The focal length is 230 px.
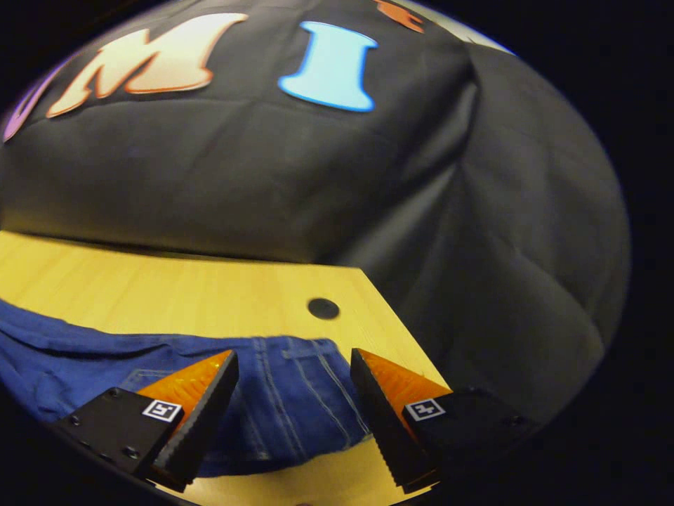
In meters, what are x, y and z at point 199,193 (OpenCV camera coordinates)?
(-0.212, -0.109, 0.293)

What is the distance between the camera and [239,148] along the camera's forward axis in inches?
11.24

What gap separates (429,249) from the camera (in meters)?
0.606

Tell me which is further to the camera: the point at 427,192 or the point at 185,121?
the point at 427,192

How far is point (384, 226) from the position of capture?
1.653 ft

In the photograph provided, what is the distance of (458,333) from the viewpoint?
562mm

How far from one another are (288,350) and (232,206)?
26.5 centimetres

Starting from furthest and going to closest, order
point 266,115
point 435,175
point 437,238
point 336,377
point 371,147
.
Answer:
point 437,238 → point 435,175 → point 371,147 → point 266,115 → point 336,377

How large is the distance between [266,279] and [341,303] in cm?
13.6

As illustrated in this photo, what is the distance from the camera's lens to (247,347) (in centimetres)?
19.7

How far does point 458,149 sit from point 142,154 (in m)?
0.664

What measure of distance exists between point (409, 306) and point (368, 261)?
0.289m

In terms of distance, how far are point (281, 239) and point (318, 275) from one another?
0.108 m

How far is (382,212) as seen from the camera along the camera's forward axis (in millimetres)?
477

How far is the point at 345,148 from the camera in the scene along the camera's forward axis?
35.8cm

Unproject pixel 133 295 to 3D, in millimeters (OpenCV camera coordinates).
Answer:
(-276, 67, 209)

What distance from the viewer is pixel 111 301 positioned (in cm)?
17.7

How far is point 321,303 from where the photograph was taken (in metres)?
0.351

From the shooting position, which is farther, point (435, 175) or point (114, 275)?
point (435, 175)

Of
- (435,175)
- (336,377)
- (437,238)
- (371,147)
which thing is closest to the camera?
(336,377)

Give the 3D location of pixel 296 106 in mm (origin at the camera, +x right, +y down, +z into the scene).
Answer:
(-51, -267, 284)

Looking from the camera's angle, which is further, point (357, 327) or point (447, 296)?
point (447, 296)

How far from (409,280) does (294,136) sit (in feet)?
1.754
